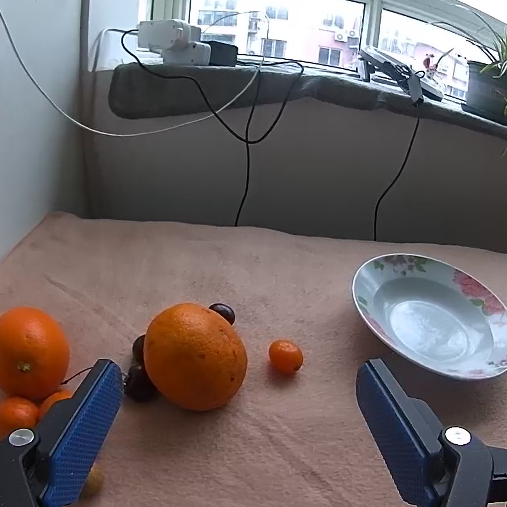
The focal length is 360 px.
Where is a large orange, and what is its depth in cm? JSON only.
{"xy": [193, 352], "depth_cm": 20.8}
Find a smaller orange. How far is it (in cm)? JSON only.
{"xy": [15, 413], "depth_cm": 17.5}
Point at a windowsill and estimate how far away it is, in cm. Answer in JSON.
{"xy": [138, 95], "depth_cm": 48.4}
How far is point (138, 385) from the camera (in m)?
0.230
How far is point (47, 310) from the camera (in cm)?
29.5
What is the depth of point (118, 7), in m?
0.518
